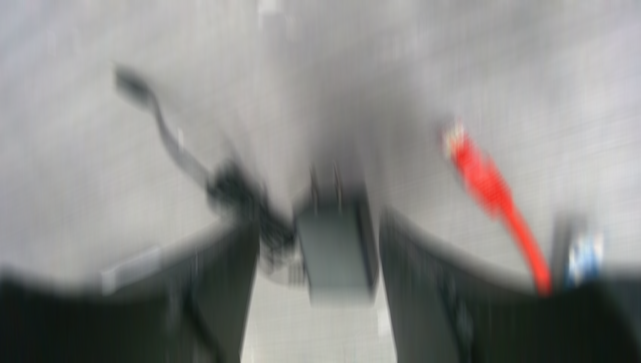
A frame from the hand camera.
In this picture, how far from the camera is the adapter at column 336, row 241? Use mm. 161
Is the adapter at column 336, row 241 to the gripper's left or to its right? right
